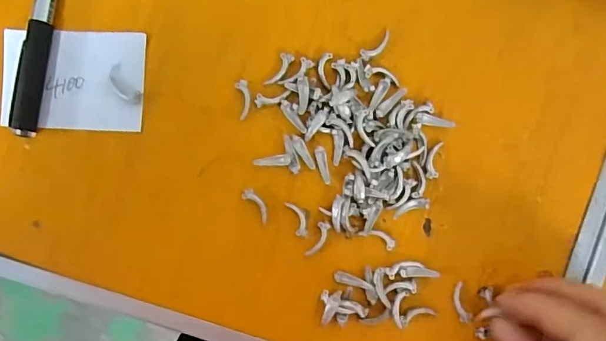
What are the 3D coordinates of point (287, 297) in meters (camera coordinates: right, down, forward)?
(-0.008, 0.067, 0.247)

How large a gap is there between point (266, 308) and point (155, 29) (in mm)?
160

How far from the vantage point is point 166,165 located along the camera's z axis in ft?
0.814

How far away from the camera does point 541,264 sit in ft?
0.813

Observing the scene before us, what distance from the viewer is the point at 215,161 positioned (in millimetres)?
248

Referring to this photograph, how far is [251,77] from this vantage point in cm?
24.8

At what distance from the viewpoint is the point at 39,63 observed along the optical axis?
24.0 cm

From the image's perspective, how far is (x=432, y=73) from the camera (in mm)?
250

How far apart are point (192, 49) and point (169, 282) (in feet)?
0.412

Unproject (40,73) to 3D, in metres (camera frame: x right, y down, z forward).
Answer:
(-0.136, -0.050, 0.240)

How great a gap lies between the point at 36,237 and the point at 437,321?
214 mm

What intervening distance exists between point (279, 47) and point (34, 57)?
0.126 m

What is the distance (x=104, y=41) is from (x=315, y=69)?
11.1 centimetres

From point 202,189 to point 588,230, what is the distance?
207 millimetres

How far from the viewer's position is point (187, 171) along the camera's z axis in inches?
9.78

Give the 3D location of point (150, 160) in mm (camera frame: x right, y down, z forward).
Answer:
(-81, -5, 247)

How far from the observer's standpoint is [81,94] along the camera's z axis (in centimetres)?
24.3

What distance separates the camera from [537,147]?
0.248 meters
